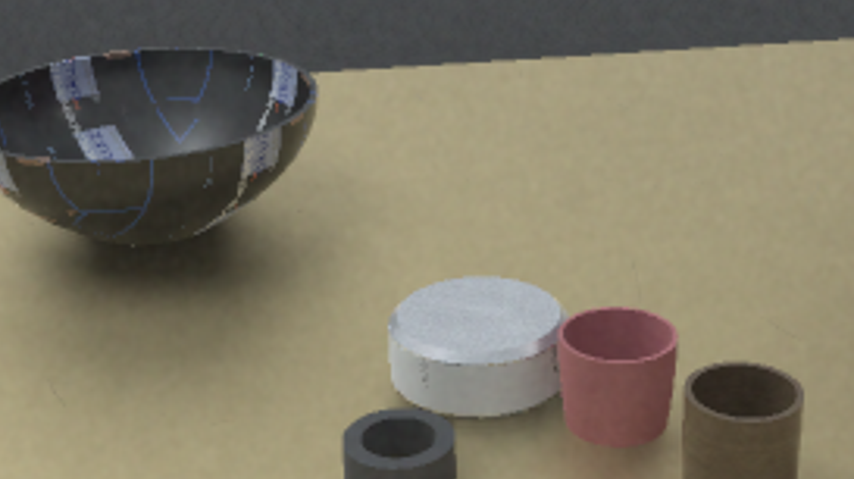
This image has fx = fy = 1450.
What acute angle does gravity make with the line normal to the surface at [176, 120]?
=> 47 deg
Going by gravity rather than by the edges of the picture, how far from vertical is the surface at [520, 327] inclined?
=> 89 deg
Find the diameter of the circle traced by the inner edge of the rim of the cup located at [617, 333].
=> 4.8 cm
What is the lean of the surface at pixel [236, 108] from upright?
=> 36 deg
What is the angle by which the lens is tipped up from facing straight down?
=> 66 deg
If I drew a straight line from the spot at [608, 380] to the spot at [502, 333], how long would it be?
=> 6.3 cm
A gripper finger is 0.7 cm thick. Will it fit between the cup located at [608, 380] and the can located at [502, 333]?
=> no
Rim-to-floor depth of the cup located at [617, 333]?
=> 4.2 cm
